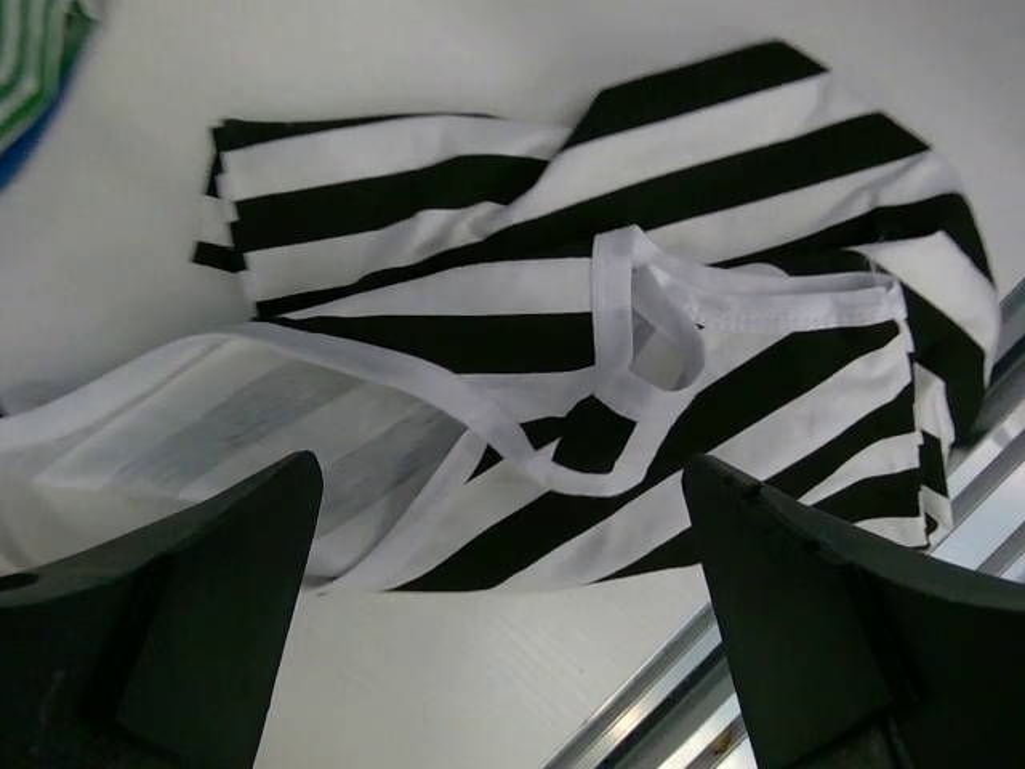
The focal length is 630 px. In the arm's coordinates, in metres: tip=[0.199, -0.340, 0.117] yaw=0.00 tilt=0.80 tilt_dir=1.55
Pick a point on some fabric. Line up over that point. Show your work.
Fabric: pixel (500, 335)
Spot straight below the gripper: (503, 435)
Gap right in the image: about -0.002 m
Gap up in the image: about 0.033 m
Image right, in the arm's axes = (cos(yaw), sin(yaw)) = (cos(0.00), sin(0.00)) = (1.000, 0.000)
Image up, in the arm's axes = (-sin(yaw), cos(yaw)) = (0.000, 1.000)
Move = gap right * image right + gap up * image up = -0.002 * (1.000, 0.000) + 0.033 * (0.000, 1.000) = (-0.002, 0.033) m
Goal = tip + move = (0.199, -0.340) + (-0.002, 0.033) = (0.197, -0.307) m
Distance to move = sqrt((-0.002)^2 + 0.033^2) = 0.033 m
Lined up before moving (within 0.02 m)? 0.033 >= 0.02, so no
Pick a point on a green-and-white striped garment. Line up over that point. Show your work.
Green-and-white striped garment: pixel (44, 32)
Spot straight below the gripper: (503, 435)
Gap right in the image: about -0.170 m
Gap up in the image: about 0.142 m
Image right, in the arm's axes = (cos(yaw), sin(yaw)) = (cos(0.00), sin(0.00)) = (1.000, 0.000)
Image up, in the arm's axes = (-sin(yaw), cos(yaw)) = (0.000, 1.000)
Move = gap right * image right + gap up * image up = -0.170 * (1.000, 0.000) + 0.142 * (0.000, 1.000) = (-0.170, 0.142) m
Goal = tip + move = (0.199, -0.340) + (-0.170, 0.142) = (0.029, -0.198) m
Distance to move = sqrt((-0.170)^2 + 0.142^2) = 0.222 m
Lined up before moving (within 0.02 m)? 0.222 >= 0.02, so no
